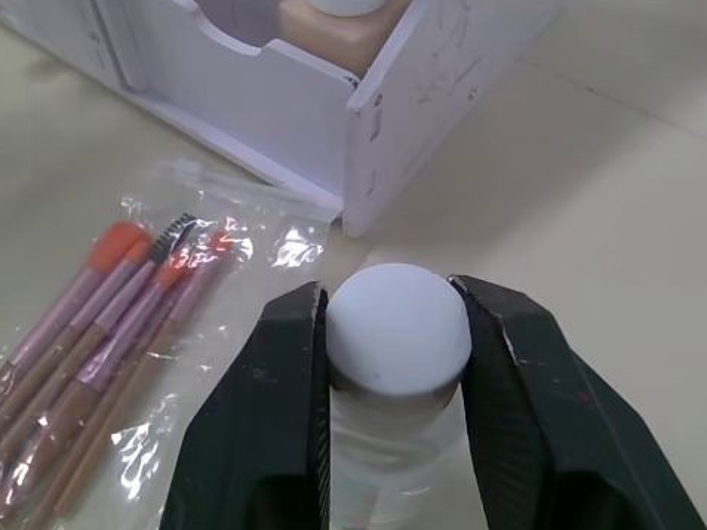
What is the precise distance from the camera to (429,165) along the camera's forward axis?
24.5cm

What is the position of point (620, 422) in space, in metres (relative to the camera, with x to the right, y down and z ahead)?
(0.029, 0.017, 0.065)

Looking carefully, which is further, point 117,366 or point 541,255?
point 541,255

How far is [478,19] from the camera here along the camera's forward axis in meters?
0.203

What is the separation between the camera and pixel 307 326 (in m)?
0.079

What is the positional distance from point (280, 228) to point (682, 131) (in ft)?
0.620

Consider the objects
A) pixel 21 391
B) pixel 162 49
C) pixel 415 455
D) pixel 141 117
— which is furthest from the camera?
pixel 141 117

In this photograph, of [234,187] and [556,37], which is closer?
[234,187]

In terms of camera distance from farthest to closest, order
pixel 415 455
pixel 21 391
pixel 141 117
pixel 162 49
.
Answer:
1. pixel 141 117
2. pixel 162 49
3. pixel 21 391
4. pixel 415 455

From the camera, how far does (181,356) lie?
19.3cm

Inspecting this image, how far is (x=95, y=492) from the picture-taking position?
16.8 cm

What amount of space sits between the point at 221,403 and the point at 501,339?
0.118 ft

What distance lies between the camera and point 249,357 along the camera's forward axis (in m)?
0.074

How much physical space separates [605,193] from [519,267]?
0.056m

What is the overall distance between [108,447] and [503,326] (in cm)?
14.4

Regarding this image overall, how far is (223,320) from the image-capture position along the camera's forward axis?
0.659ft

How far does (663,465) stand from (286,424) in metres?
0.040

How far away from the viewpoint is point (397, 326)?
85 mm

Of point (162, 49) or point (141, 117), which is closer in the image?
point (162, 49)

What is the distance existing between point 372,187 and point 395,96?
1.44 inches

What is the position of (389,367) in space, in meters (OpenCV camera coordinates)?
(0.005, 0.014, 0.082)

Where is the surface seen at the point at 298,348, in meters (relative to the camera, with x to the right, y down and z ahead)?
(-0.007, 0.011, 0.075)

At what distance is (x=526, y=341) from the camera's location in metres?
0.075
